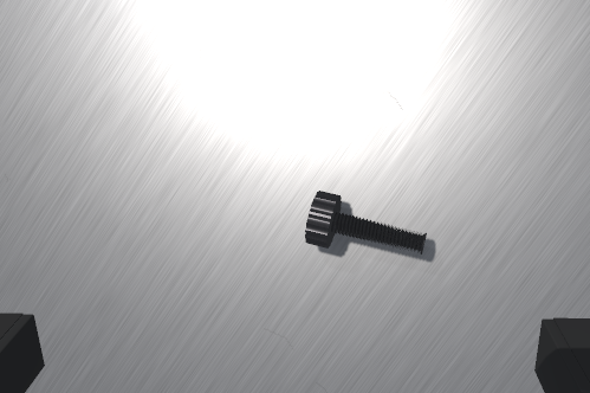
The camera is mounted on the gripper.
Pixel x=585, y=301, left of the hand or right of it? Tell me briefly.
Pixel x=585, y=301 is positioned to the gripper's right.
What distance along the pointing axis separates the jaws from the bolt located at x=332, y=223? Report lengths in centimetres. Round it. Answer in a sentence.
The forward offset of the bolt located at x=332, y=223 from the gripper's fingertips along the gripper's axis is 15 cm.
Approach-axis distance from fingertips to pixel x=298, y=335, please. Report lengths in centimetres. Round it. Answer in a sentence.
The fingertips would draw level with pixel x=298, y=335 after a forward move of 15 cm.
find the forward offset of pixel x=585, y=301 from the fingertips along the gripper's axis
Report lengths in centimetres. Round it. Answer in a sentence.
Only counting the approach direction, pixel x=585, y=301 is forward of the fingertip plane by 14 cm.
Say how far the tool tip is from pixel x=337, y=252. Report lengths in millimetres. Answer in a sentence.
From the fingertips, the distance to pixel x=337, y=252 comes to 177 mm.
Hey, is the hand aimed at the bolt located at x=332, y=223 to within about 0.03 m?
no
